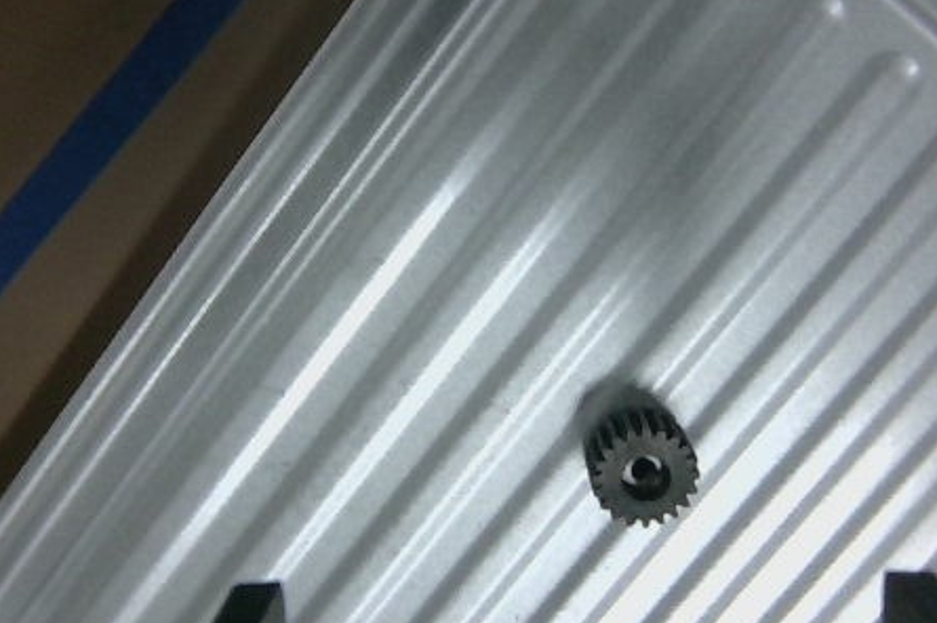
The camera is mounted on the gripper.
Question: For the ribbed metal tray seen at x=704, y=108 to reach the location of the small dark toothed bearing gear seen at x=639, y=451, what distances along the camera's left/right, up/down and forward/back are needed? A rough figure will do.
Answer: 1cm left, 7cm down, 0cm forward

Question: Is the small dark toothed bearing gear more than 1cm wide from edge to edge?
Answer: Yes

